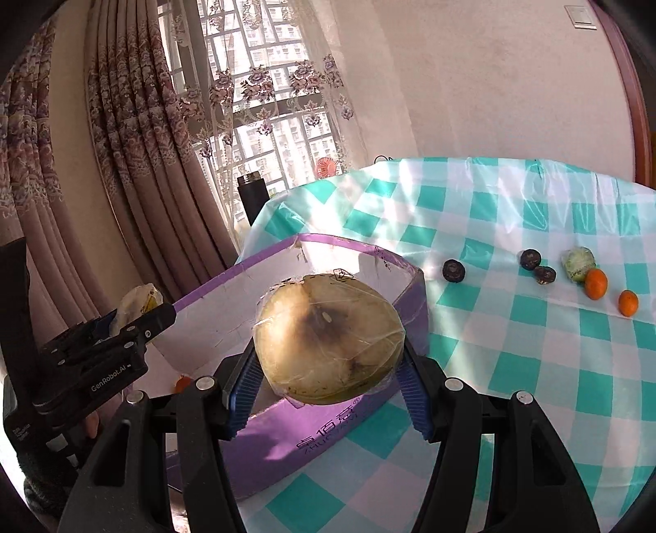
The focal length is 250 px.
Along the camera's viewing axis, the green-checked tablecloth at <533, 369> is 7.7 inches out.
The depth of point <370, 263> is 11.9 inches.
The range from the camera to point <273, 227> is 16.2 inches.
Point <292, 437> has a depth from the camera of 6.4 inches.
